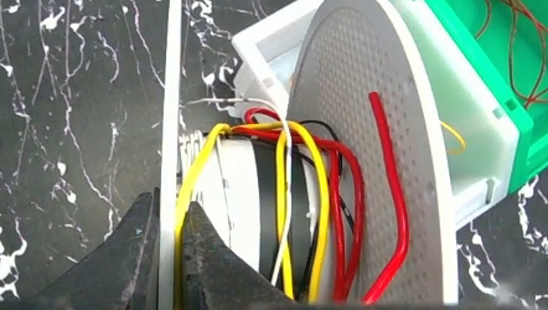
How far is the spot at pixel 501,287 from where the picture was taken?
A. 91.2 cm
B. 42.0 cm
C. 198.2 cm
B
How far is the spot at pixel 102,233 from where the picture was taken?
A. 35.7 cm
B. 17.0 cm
A
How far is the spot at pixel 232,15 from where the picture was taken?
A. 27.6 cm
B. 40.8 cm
B
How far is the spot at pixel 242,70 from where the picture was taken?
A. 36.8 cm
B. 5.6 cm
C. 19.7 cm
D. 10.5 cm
A
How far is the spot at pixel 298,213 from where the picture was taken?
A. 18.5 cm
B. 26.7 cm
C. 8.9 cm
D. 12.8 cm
A
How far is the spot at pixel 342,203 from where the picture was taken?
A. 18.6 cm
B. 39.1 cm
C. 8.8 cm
A
